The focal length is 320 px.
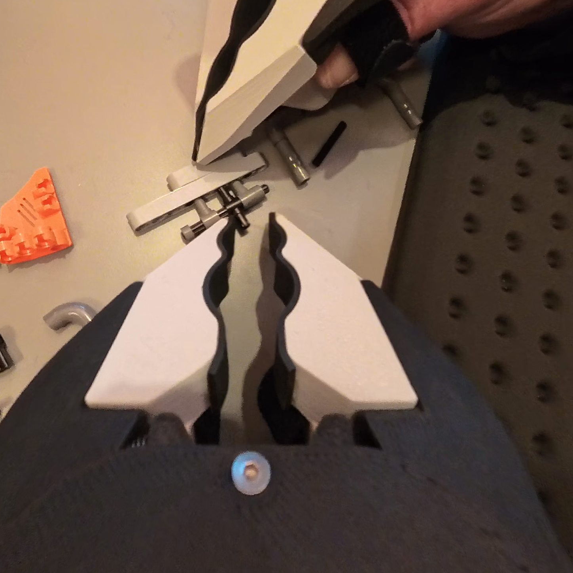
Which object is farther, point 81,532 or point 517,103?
point 517,103

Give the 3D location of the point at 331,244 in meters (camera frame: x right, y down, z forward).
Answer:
(0.022, -0.023, 0.164)

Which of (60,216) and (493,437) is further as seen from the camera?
(60,216)

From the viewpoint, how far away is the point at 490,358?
156 mm

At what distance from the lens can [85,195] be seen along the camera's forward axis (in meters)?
0.133

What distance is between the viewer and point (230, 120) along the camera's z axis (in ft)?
0.400

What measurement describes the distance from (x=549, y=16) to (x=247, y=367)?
0.722 feet

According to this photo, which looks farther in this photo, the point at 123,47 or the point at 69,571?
the point at 123,47

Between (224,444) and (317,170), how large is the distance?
138 mm

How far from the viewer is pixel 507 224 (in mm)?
169

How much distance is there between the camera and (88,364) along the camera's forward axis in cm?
6.8

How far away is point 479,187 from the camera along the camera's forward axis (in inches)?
6.62

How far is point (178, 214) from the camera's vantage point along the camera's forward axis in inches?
5.68

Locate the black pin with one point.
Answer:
(235,209)

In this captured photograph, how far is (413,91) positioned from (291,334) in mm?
186

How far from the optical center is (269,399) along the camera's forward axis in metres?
0.147

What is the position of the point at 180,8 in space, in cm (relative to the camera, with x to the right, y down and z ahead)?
(-6.0, -15.5, 15.5)

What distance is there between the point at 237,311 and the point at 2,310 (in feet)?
0.318
